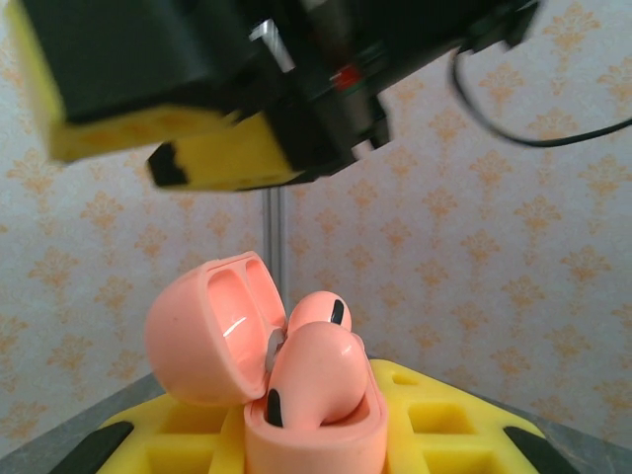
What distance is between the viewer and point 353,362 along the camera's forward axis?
0.06 meters

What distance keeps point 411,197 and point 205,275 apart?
2.066 ft

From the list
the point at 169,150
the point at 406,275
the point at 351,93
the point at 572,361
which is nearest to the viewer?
the point at 351,93

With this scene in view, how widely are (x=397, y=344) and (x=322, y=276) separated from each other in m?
0.20

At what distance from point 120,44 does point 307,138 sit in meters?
0.08

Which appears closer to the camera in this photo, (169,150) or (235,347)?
(235,347)

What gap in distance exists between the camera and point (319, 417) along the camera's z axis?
5.8cm

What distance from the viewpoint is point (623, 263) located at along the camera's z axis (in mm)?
512

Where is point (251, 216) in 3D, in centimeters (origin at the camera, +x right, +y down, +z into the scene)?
(-12.2, -4.3, 79.6)

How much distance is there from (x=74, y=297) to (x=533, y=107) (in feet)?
2.24

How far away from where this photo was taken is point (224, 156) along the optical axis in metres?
0.16

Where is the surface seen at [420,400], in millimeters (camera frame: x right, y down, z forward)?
(20, 29, 70)

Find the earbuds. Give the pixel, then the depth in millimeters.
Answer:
(318,367), 59 millimeters

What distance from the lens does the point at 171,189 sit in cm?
16.4

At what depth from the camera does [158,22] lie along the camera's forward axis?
0.08 metres

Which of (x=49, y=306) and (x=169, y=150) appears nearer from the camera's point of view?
(x=169, y=150)

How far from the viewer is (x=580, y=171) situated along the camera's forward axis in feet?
1.70

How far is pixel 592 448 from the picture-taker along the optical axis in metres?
0.51

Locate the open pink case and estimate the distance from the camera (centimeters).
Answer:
(316,434), 5.4 centimeters
